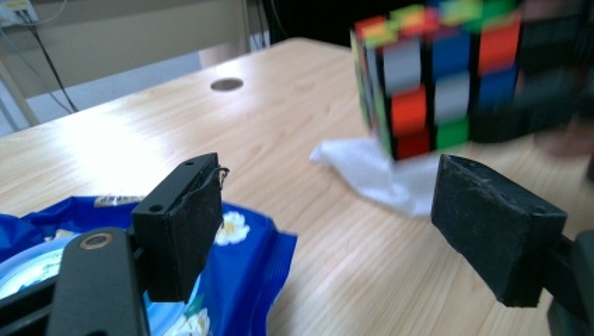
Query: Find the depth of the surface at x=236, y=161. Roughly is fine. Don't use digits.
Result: Thirty centimetres
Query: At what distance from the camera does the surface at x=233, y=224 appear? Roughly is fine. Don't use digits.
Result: Seventeen centimetres
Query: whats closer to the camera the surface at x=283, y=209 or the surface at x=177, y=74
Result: The surface at x=283, y=209
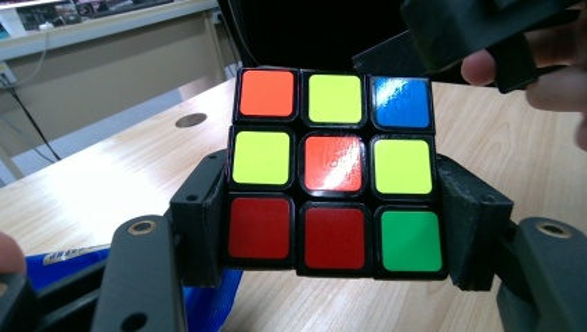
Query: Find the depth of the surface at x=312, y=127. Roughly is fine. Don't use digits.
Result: Nine centimetres
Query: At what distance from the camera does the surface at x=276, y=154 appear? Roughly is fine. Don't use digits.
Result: Eight centimetres
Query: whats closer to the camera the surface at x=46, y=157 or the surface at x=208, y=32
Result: The surface at x=46, y=157
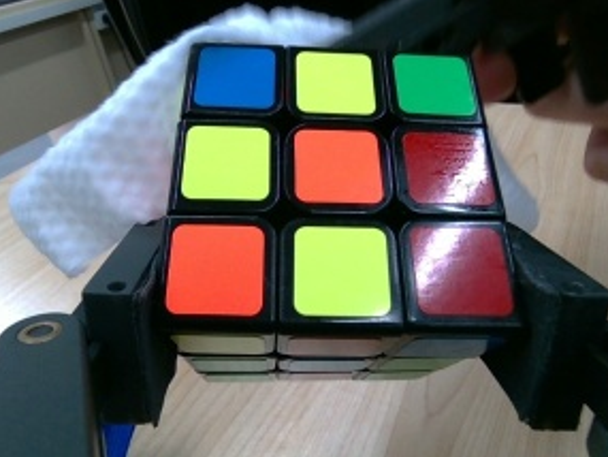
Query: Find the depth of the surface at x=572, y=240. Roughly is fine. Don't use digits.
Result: Twenty-eight centimetres
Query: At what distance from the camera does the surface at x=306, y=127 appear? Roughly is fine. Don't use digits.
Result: Nine centimetres
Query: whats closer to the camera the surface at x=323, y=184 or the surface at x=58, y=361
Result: The surface at x=58, y=361
